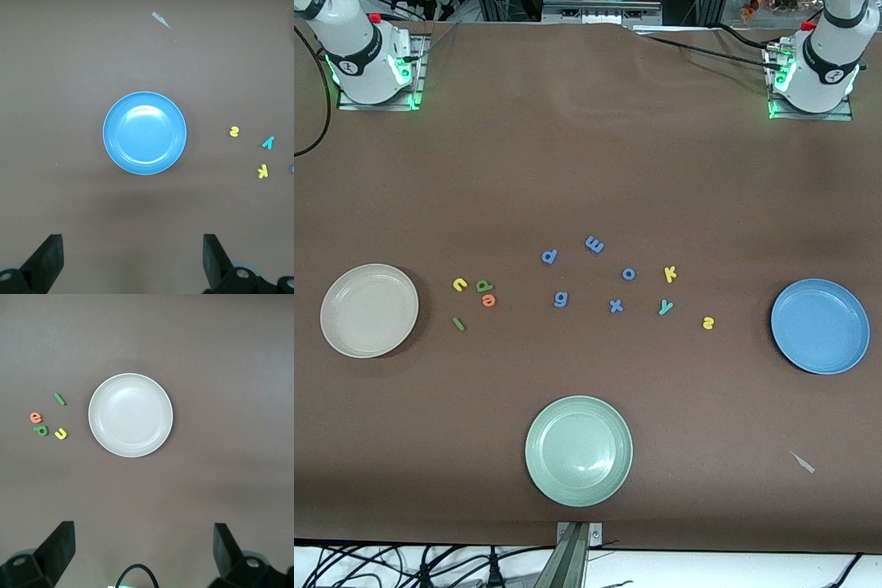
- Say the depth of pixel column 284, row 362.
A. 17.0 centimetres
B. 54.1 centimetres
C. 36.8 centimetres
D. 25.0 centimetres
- B
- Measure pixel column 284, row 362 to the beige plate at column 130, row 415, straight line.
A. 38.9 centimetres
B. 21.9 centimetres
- A
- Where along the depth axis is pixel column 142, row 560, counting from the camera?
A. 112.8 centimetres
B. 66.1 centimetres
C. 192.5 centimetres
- B
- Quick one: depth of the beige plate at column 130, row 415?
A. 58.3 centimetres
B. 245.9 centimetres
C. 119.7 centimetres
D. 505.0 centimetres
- A
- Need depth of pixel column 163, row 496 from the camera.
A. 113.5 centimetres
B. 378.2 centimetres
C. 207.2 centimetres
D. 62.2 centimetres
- D
